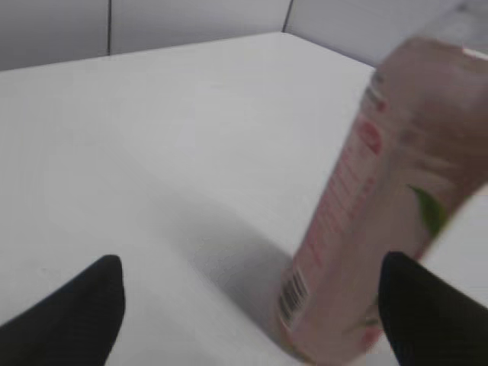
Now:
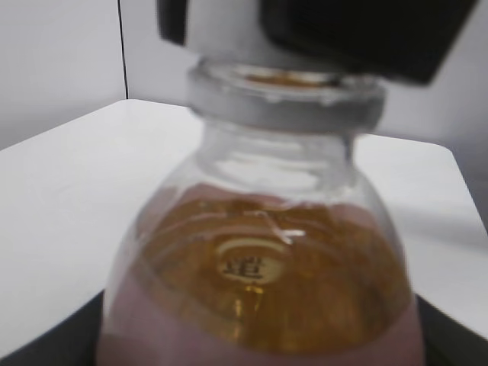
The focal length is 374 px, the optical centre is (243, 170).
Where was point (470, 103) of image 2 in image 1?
out of view
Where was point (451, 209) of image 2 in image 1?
out of view
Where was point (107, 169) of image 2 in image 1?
[263, 79]
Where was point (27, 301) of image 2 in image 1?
[208, 143]
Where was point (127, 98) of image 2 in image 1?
[283, 31]
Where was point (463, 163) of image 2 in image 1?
out of view
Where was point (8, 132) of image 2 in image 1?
[189, 31]
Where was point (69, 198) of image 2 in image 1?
[235, 91]
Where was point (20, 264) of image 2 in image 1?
[203, 121]
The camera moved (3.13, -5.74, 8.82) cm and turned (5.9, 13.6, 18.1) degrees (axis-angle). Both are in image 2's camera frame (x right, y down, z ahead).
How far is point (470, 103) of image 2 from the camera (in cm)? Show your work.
Same point in image 1: out of view, so can't triangulate
Depth ≈ 56.4 cm
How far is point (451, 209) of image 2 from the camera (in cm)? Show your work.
Same point in image 1: out of view, so can't triangulate
Depth ≈ 41.7 cm
